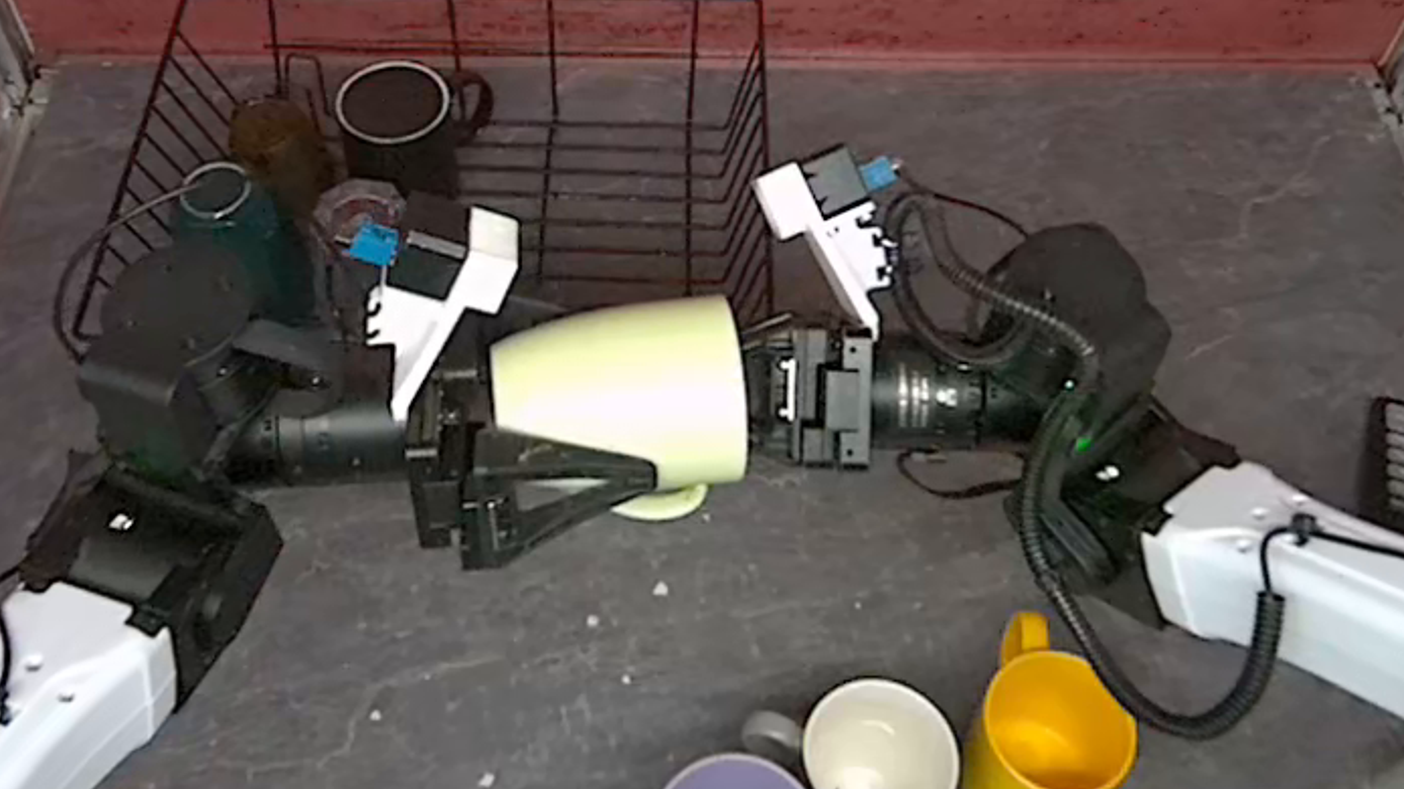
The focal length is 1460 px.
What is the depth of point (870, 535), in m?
0.97
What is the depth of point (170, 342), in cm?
55.3
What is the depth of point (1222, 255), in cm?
112.8
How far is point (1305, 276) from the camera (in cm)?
111.7
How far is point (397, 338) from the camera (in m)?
0.61
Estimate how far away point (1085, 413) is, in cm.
61.8
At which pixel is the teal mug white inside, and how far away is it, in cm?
(221, 211), 95.7 cm
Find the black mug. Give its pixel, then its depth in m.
(403, 120), 1.043 m
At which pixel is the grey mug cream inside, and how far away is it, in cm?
(887, 751), 85.9 cm
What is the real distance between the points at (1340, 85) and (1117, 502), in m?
0.75
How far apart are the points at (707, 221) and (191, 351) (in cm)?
62.3
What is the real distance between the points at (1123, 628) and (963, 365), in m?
0.36
